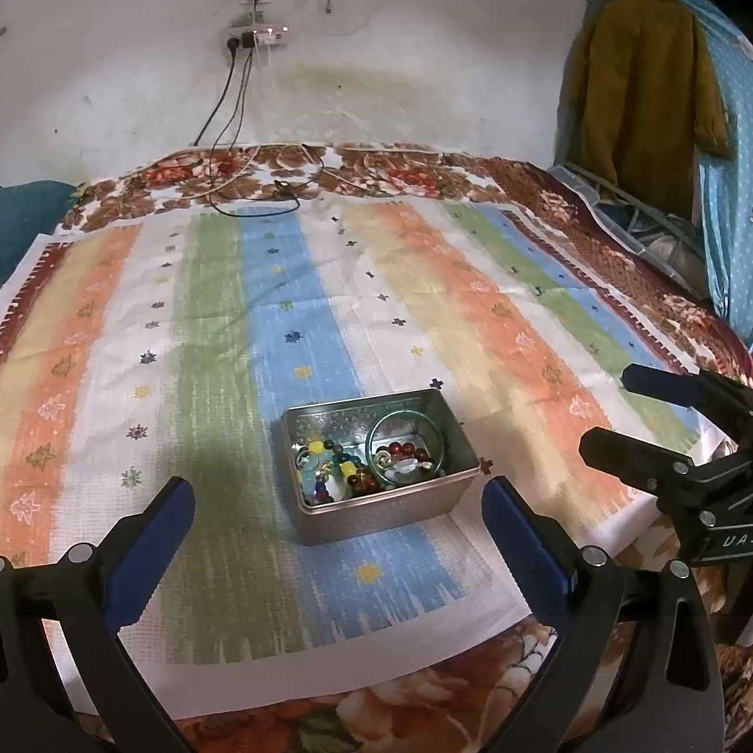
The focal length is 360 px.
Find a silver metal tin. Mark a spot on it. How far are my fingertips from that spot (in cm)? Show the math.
Where the fingertips would meet: pixel (336, 475), depth ≈ 13.1 cm
Silver metal tin: pixel (346, 419), depth ≈ 30.6 cm
Ahead = object depth - fingertip depth = 30.6 - 13.1 = 17.5 cm
Right of the fingertips ≈ 0.8 cm
Down from the fingertips ≈ -0.3 cm
Straight-line distance = √(ahead² + right² + down²) = √(17.5² + 0.8² + (-0.3)²) = 17.5 cm
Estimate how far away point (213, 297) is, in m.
0.48
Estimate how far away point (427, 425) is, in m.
0.32
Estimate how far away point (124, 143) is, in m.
0.72
